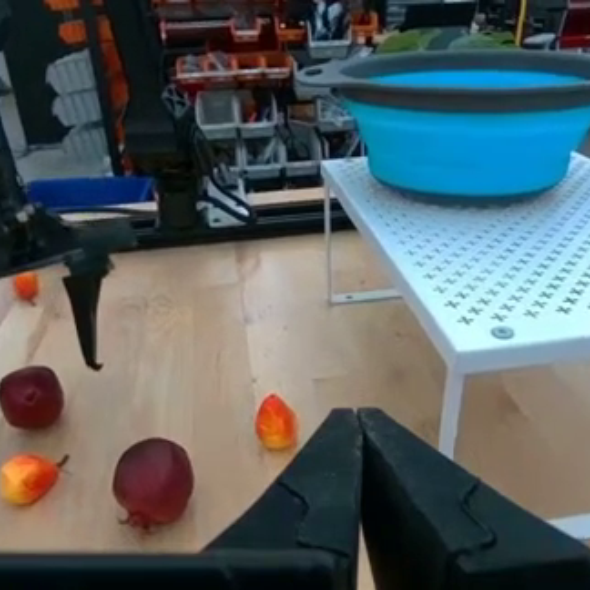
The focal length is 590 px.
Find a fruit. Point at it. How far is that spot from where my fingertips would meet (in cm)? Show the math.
Where the fingertips would meet: pixel (352, 432), depth ~ 10.9 cm
Fruit: pixel (31, 401), depth ~ 41.6 cm
Ahead = object depth - fingertip depth = 41.6 - 10.9 = 30.7 cm
Right of the fingertips ~ -19.7 cm
Down from the fingertips ~ 3.1 cm
Distance = sqrt(ahead**2 + right**2 + down**2) = sqrt(30.7**2 + (-19.7)**2 + 3.1**2) = 36.6 cm
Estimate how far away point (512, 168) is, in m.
0.367
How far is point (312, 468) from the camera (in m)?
0.078
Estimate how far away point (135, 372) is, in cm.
49.3
